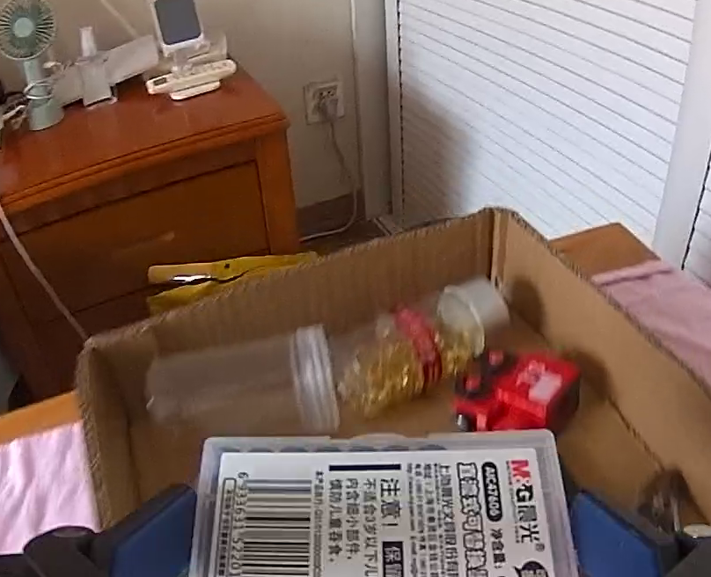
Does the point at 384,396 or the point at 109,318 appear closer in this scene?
the point at 384,396

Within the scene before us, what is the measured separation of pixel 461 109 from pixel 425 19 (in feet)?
0.604

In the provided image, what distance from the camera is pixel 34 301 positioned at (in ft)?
2.749

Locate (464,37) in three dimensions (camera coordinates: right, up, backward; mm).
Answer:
(173, 413, -1010)

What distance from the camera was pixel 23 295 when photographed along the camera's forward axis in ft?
2.711

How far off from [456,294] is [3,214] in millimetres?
648

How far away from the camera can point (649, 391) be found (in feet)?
0.942

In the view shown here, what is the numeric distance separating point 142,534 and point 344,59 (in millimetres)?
1271

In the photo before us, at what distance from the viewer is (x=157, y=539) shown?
119 mm

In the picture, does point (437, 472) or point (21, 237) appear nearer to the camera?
point (437, 472)

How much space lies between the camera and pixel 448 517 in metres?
0.131

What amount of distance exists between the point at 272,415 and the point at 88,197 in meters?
0.596

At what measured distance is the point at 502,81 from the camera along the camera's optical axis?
37.40 inches

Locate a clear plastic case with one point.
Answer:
(383, 541)

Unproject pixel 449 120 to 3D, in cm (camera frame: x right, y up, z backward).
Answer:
(16.6, 30.5, -114.9)

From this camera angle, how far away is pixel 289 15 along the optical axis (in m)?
1.184

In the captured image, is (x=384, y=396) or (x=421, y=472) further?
(x=384, y=396)

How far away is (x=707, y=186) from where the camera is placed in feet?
1.971
